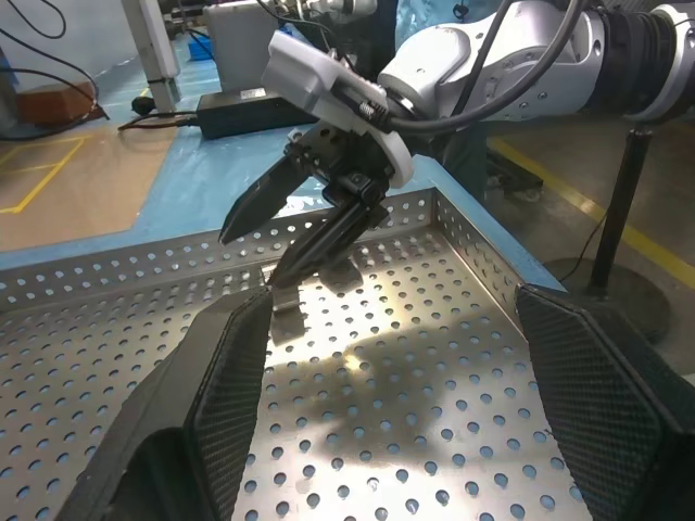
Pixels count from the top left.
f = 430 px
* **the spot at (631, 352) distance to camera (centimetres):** 7
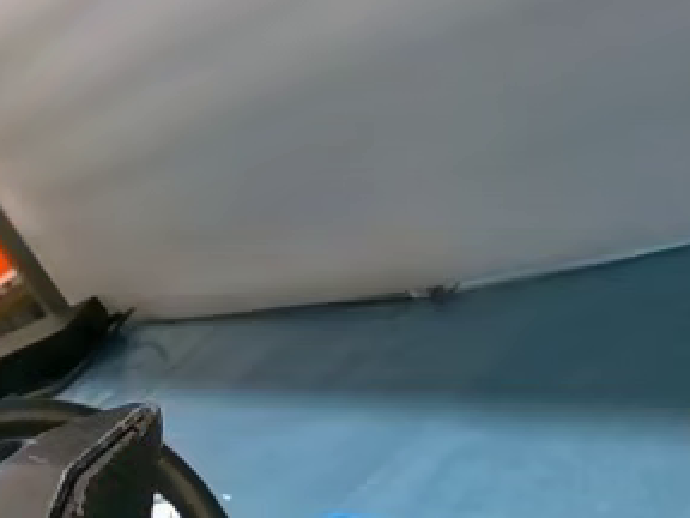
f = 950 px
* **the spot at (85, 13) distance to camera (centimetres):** 89
